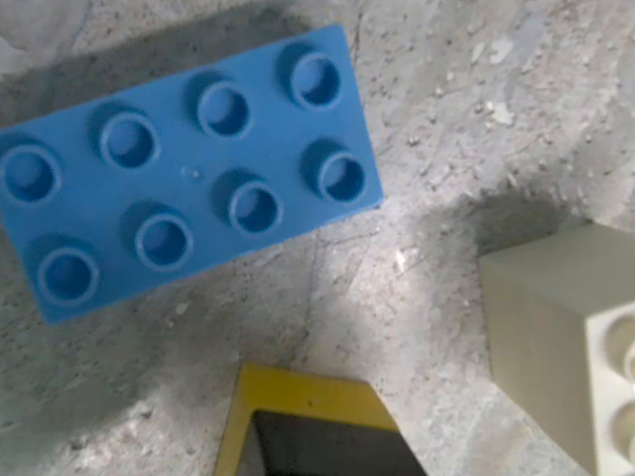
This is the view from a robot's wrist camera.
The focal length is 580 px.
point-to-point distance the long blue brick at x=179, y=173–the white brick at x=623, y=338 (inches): 3.2
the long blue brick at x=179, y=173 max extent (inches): 2.5
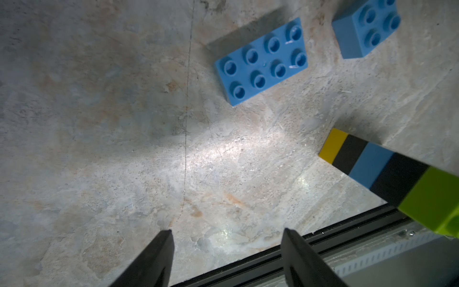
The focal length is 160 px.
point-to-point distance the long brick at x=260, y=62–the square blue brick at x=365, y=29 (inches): 3.2
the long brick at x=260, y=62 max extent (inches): 2.5
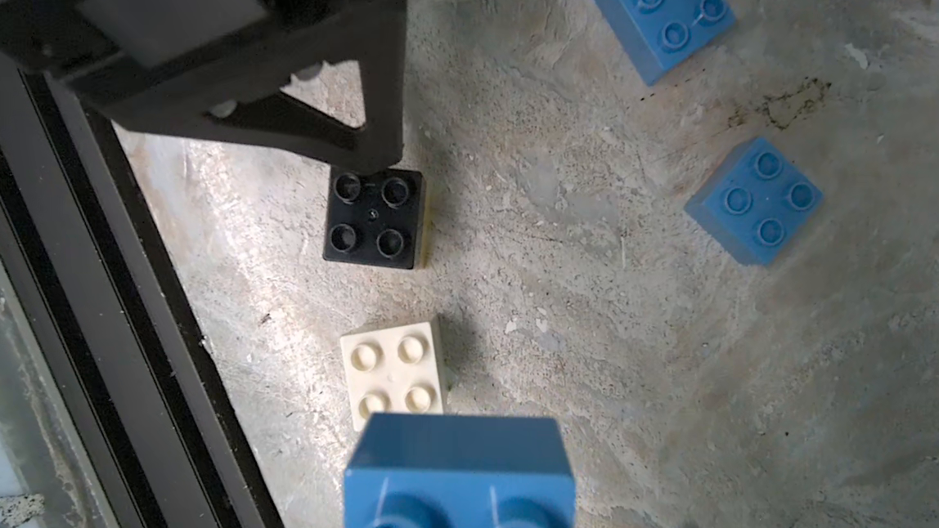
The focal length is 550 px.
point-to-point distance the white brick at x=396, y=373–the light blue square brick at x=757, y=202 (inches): 5.6
